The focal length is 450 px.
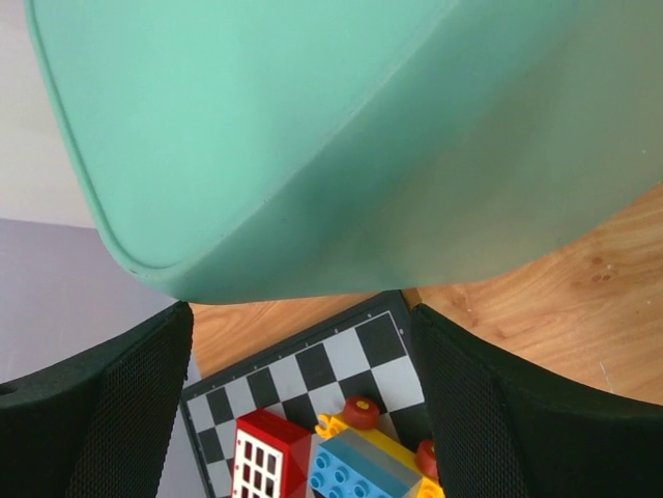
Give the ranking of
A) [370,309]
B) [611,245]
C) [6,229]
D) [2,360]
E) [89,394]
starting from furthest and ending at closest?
[6,229] → [2,360] → [370,309] → [611,245] → [89,394]

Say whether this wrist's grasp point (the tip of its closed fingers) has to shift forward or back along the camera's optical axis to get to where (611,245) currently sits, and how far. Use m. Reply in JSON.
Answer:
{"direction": "forward", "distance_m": 0.132}

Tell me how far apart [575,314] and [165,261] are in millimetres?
266

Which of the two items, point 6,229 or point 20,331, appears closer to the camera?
point 20,331

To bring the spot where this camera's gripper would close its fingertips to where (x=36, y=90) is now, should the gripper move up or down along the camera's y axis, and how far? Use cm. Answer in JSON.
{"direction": "up", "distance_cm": 12.8}

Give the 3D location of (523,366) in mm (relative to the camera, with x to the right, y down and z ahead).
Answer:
(39, 24, 93)

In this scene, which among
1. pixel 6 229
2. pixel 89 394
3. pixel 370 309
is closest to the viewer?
pixel 89 394

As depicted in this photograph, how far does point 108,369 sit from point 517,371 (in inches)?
3.18

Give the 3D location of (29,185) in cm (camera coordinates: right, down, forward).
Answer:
(-22.3, -4.7, 31.3)

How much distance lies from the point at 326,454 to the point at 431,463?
70 millimetres

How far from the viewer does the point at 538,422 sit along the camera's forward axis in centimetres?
7.0

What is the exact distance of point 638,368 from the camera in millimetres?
273

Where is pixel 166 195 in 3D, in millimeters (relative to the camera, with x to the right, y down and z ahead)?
(-48, -15, 126)

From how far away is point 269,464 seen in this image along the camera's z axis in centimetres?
37.3

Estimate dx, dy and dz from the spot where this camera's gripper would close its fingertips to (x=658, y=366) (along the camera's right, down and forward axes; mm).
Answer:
(199, 48, 120)

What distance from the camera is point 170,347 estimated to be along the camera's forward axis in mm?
121

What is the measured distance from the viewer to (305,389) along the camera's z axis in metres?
0.394

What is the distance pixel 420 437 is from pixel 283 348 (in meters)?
0.142

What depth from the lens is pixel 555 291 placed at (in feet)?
0.978

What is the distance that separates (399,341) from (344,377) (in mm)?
61

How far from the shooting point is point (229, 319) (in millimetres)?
478

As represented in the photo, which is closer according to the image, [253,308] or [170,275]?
[170,275]

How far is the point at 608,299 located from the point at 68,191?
1.264ft

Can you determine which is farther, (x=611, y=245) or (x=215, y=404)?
(x=215, y=404)

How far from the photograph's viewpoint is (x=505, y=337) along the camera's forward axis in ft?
1.039

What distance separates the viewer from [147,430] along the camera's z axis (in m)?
0.104

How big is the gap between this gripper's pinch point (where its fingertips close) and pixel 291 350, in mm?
264
